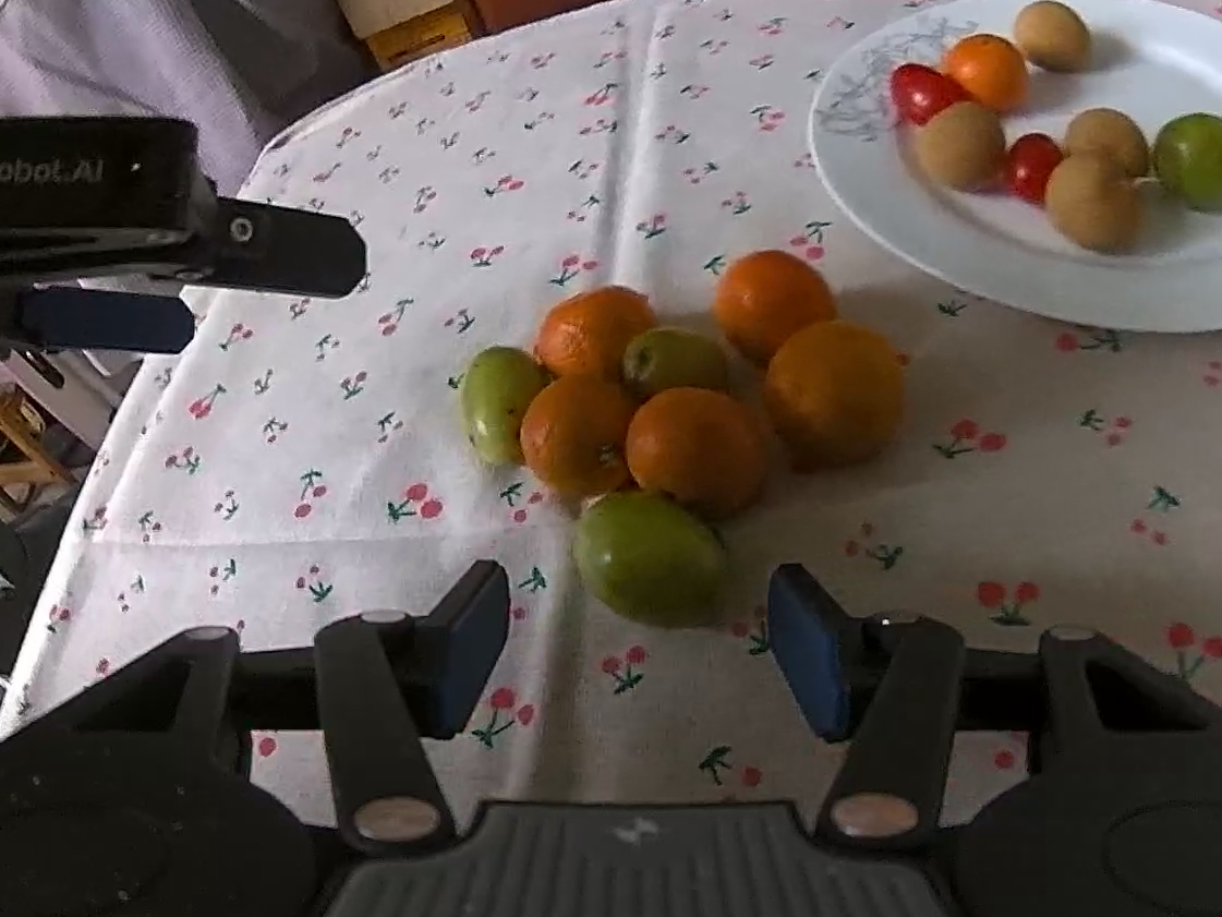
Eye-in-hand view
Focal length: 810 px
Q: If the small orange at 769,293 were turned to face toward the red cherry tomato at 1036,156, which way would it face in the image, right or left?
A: Right.
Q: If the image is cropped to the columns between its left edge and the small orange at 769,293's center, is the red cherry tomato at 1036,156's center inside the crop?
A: No.
